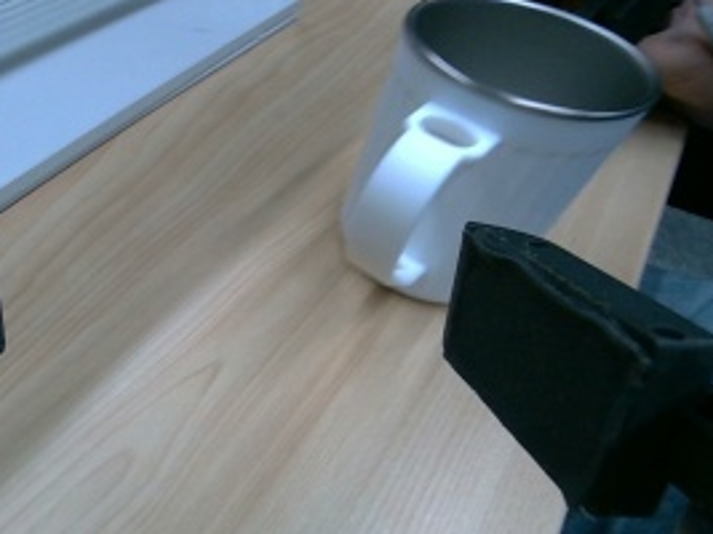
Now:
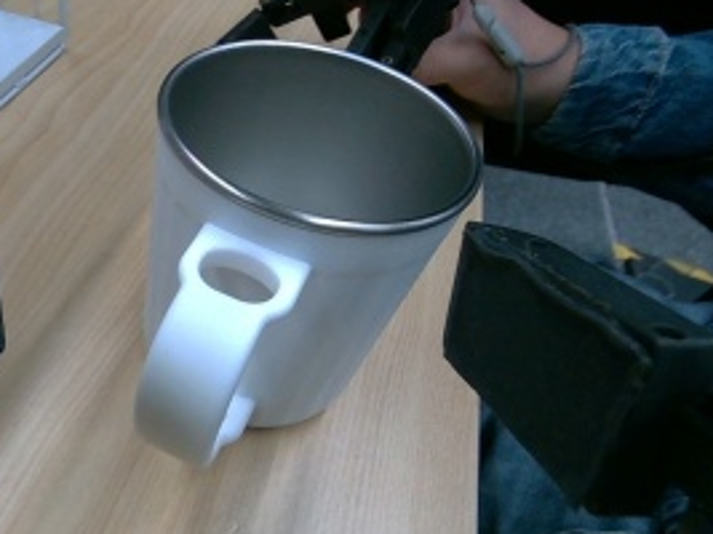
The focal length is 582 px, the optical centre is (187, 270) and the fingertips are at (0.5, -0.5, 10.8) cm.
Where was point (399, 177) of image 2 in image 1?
[585, 84]
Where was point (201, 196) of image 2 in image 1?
[428, 82]
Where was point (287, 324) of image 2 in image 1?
[474, 176]
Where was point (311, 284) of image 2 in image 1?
[499, 153]
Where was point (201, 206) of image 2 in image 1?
[427, 90]
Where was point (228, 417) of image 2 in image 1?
[405, 258]
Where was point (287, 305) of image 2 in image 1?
[480, 153]
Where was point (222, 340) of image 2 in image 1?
[423, 170]
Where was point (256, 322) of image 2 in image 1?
[453, 159]
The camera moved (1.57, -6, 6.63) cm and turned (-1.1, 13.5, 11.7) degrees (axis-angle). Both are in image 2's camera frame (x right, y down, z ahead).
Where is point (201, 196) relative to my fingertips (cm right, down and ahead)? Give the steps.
In image 1: (428, 82)
Lens distortion: small
With the camera's turn undone = (428, 82) rotated by (1.1, -13.5, -11.7) degrees = (240, 52)
Disparity in y = 52 − 196 = -144 px
Pixels from centre = 52 − 270 = -218 px
Depth = (focal length × move down − pixels from centre × move ahead) ÷ disparity = (582 × (-6) − (-218) × 6.63) ÷ (-144) = (-3492 − (-1445.34)) ÷ (-144) = -2046.66 ÷ (-144) = 14.2 cm
Right of the camera = (x − centre x) × depth ÷ focal length = (201 − 187) × 14.2 ÷ 582 = 0.3 cm
Down from the camera = (y − centre y) × depth ÷ focal length = (196 − 270) × 14.2 ÷ 582 = -1.8 cm
From the fingertips = (right, down, depth) − fingertips = (0.3, -1.8, 14.2) − (0.5, -0.5, 10.8) = (-0.2, -1.3, 3.4) cm
Between the fingers? no
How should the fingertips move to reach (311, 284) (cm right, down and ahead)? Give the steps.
In image 1: (499, 153)
Lens distortion: small
With the camera's turn undone = (499, 153) rotated by (1.1, -13.5, -11.7) degrees = (314, 109)
Disparity in y = 109 − 284 = -175 px
Pixels from centre = 109 − 270 = -161 px
Depth = (focal length × move down − pixels from centre × move ahead) ÷ disparity = (582 × (-6) − (-161) × 6.63) ÷ (-175) = (-3492 − (-1067.43)) ÷ (-175) = -2424.57 ÷ (-175) = 13.9 cm
Right of the camera = (x − centre x) × depth ÷ focal length = (311 − 187) × 13.9 ÷ 582 = 3.0 cm
Down from the camera = (y − centre y) × depth ÷ focal length = (284 − 270) × 13.9 ÷ 582 = 0.3 cm
From the fingertips = (right, down, depth) − fingertips = (3.0, 0.3, 13.9) − (0.5, -0.5, 10.8) = (2.5, 0.8, 3.1) cm
Between the fingers? no
